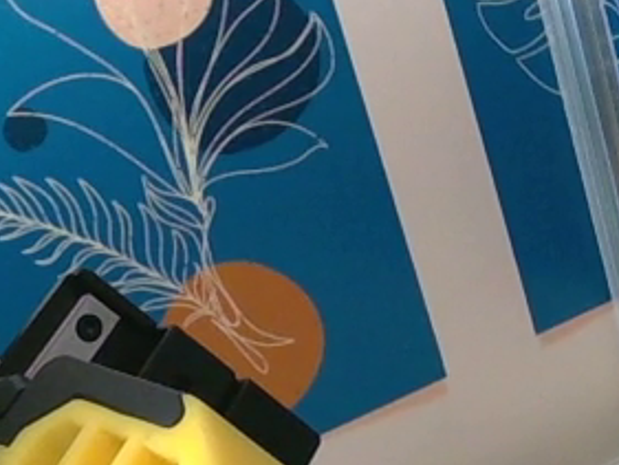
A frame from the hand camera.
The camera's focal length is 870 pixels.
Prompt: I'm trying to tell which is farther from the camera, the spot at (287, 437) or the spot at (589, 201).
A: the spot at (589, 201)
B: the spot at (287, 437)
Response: A

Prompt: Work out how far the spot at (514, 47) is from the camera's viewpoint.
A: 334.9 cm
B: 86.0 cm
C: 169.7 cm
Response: B

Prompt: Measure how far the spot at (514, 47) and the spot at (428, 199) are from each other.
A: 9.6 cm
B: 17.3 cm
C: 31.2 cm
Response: B

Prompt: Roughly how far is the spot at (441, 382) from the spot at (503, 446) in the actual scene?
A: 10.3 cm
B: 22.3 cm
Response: A

